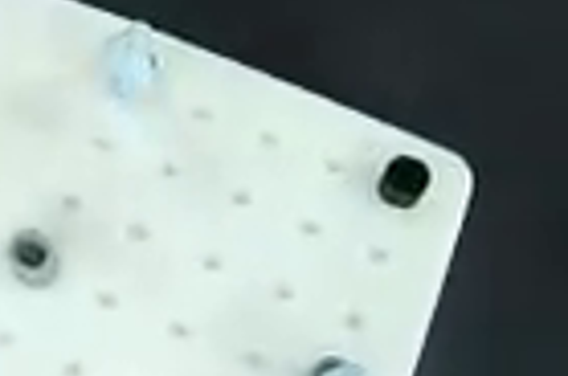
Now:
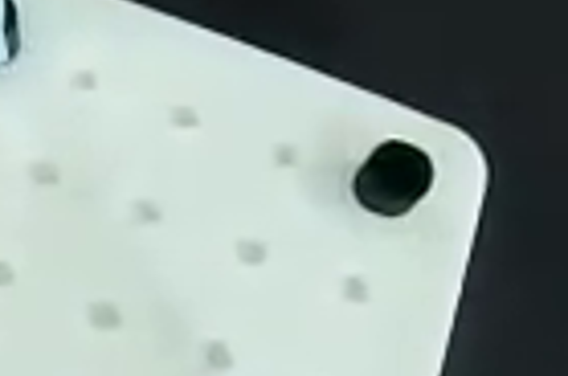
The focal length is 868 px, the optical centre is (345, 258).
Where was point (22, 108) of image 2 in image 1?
[157, 129]
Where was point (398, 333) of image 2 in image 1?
[405, 283]
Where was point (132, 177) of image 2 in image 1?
[231, 176]
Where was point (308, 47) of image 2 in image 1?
[351, 96]
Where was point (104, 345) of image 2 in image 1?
[208, 281]
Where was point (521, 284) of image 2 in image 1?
[496, 261]
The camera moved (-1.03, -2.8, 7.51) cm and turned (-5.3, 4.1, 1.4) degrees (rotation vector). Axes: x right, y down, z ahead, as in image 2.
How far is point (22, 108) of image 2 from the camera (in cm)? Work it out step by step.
In image 1: (157, 129)
Lens distortion: too large to triangulate
Depth by eye: about 15.0 cm
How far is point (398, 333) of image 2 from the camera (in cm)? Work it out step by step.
In image 1: (405, 283)
Lens distortion: small
Corrected for the turn = (405, 283) rotated by (5.3, -4.1, -1.4) degrees = (342, 202)
Shift in y = 202 - 333 = -131 px
Pixels from centre = 202 - 258 = -56 px
Depth = (focal length * move down - pixels from centre * move ahead) / shift = (868 * (-2.8) - (-56) * 7.51) / (-131) = (-2430.4 - (-420.56)) / (-131) = -2009.84 / (-131) = 15.3 cm
